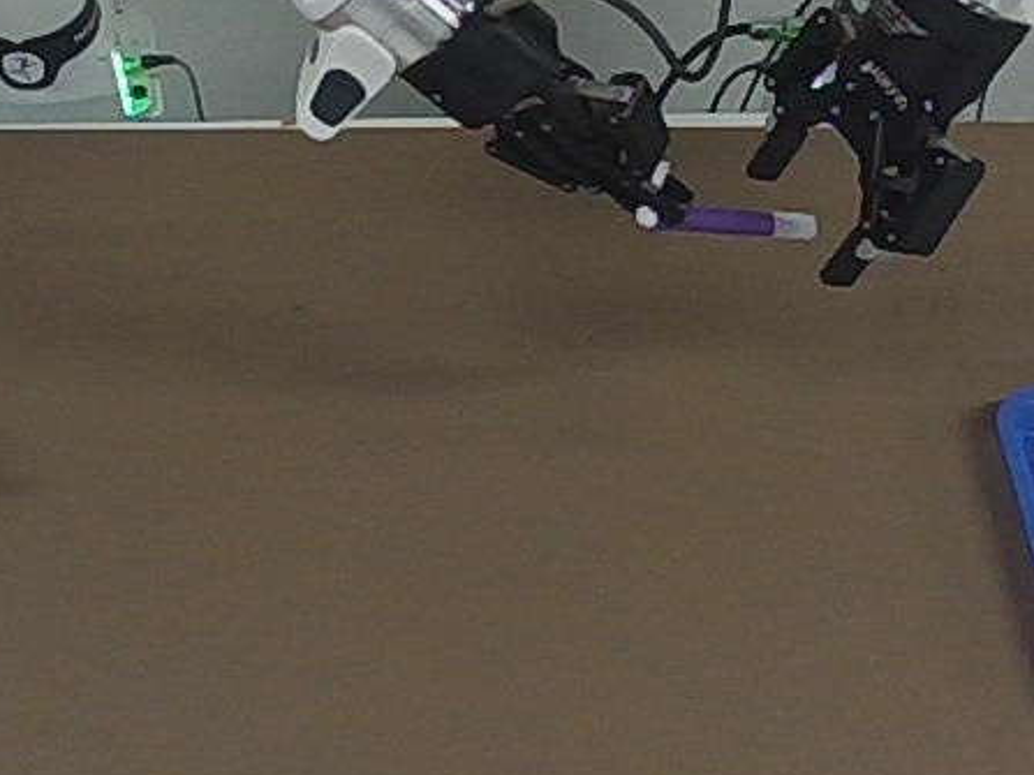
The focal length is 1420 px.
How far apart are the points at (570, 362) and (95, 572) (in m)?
0.39
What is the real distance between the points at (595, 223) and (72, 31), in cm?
51.4
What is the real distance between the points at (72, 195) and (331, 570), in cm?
42.3
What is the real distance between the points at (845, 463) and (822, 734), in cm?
21.7
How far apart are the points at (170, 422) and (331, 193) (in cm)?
25.8
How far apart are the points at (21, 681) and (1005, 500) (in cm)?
69.3
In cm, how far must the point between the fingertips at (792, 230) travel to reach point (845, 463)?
28.6
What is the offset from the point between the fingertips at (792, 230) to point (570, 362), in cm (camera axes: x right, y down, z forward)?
-11.0, 6.8, 28.1
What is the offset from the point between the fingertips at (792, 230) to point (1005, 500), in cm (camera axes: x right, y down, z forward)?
19.6, 17.0, 20.0
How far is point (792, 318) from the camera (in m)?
1.13
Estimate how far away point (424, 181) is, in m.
1.21
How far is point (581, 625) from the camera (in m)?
0.97
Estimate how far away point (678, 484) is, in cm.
103.6
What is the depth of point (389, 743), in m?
0.92
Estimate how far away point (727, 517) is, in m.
1.02
